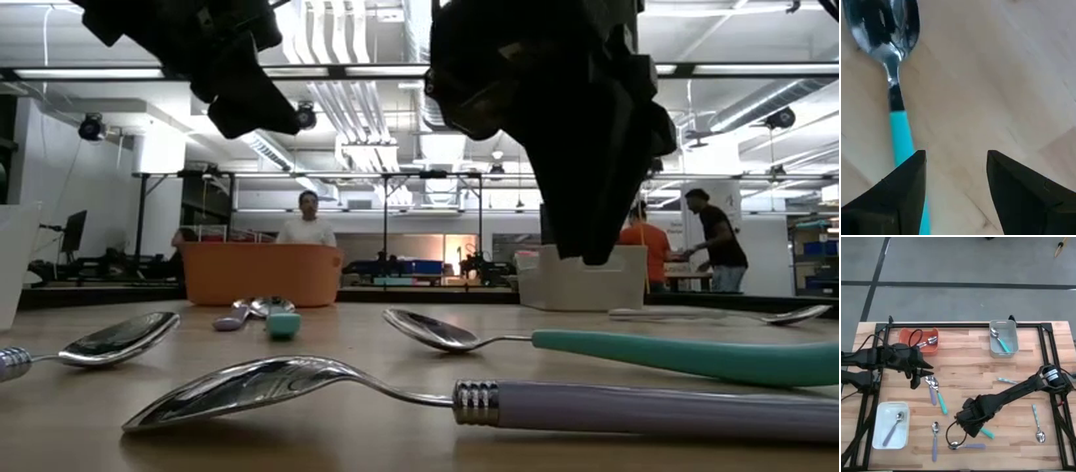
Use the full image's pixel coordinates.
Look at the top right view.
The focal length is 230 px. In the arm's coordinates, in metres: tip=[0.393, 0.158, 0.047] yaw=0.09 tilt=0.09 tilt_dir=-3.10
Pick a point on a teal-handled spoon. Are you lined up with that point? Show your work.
Teal-handled spoon: pixel (892, 81)
Spot straight below the gripper: (961, 127)
Gap right in the picture ≈ -0.040 m
Gap up in the picture ≈ 0.031 m
Picture right, in the arm's axes = (cos(yaw), sin(yaw)) = (cos(0.09), sin(0.09)) = (0.996, 0.090)
Picture up, in the arm's axes = (-sin(yaw), cos(yaw)) = (-0.090, 0.996)
Move = gap right × picture right + gap up × picture up = -0.040 × (0.996, 0.090) + 0.031 × (-0.090, 0.996) = (-0.043, 0.027) m
Goal = tip + move = (0.393, 0.158) + (-0.043, 0.027) = (0.350, 0.185) m
Length of the move = √((-0.043)² + 0.027²) = 0.051 m
Lined up (within 0.02 m)? 0.051 ≥ 0.02, so no
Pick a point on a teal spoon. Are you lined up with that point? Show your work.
Teal spoon: pixel (897, 103)
Spot straight below the gripper: (961, 127)
Gap right in the picture ≈ -0.037 m
Gap up in the picture ≈ 0.018 m
Picture right, in the arm's axes = (cos(yaw), sin(yaw)) = (cos(0.09), sin(0.09)) = (0.996, 0.090)
Picture up, in the arm's axes = (-sin(yaw), cos(yaw)) = (-0.090, 0.996)
Move = gap right × picture right + gap up × picture up = -0.037 × (0.996, 0.090) + 0.018 × (-0.090, 0.996) = (-0.038, 0.015) m
Goal = tip + move = (0.393, 0.158) + (-0.038, 0.015) = (0.355, 0.173) m
Length of the move = √((-0.038)² + 0.015²) = 0.041 m
Lined up (within 0.02 m)? 0.041 ≥ 0.02, so no
